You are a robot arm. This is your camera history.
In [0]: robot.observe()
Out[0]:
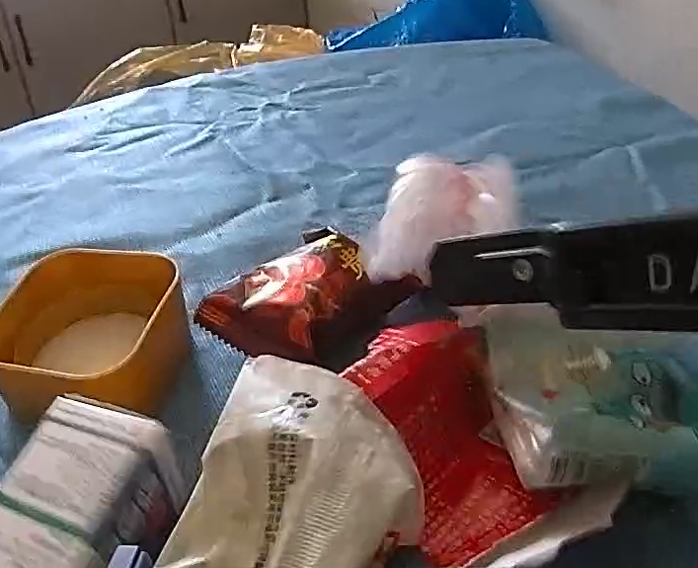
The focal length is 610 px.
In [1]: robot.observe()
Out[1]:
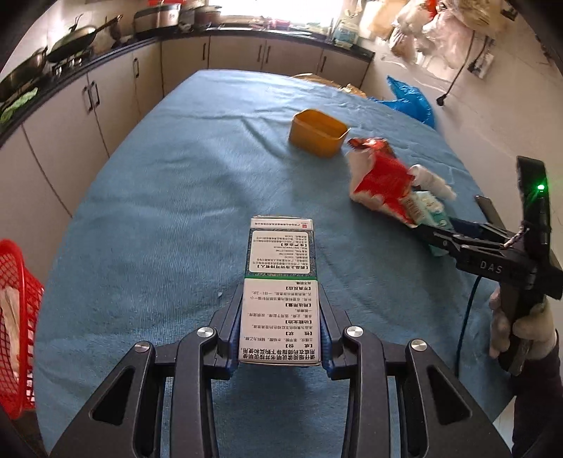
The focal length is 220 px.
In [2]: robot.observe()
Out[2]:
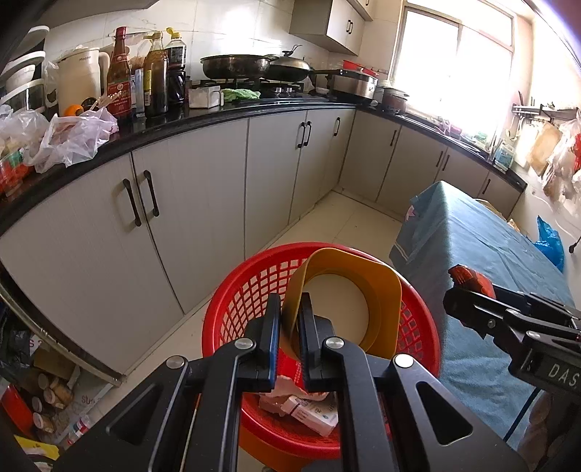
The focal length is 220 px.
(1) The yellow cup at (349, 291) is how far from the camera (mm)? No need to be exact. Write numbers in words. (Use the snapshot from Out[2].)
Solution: one hundred thirty-six millimetres
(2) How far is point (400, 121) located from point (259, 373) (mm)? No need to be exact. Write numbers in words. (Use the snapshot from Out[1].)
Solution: five hundred seventy-six millimetres
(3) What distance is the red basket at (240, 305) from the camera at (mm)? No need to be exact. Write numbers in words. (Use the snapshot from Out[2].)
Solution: two hundred thirteen millimetres
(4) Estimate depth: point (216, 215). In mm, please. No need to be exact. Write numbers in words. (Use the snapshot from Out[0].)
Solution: two hundred eighty-nine millimetres
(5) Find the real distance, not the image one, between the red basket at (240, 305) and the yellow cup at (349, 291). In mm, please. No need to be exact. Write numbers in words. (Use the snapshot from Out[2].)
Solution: one hundred twenty-one millimetres
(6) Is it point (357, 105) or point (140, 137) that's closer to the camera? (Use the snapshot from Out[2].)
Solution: point (140, 137)
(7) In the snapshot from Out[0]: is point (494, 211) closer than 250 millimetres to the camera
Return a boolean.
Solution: true
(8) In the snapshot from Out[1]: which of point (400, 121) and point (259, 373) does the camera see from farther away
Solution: point (400, 121)
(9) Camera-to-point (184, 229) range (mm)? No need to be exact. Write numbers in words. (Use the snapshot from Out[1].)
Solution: one hundred fifty-three millimetres
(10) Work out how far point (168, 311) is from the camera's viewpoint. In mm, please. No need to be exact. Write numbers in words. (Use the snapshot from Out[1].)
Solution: one hundred eighteen millimetres
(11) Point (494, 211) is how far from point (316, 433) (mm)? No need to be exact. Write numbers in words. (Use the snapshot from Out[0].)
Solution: ninety millimetres
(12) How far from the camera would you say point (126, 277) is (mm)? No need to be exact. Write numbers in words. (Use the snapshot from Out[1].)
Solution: one hundred twenty-two millimetres
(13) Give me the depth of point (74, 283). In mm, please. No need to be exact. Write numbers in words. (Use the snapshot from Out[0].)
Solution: two hundred thirteen millimetres
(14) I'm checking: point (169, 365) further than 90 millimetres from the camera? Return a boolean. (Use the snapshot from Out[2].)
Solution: false
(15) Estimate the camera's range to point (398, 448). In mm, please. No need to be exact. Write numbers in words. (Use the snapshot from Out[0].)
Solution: one hundred twenty millimetres
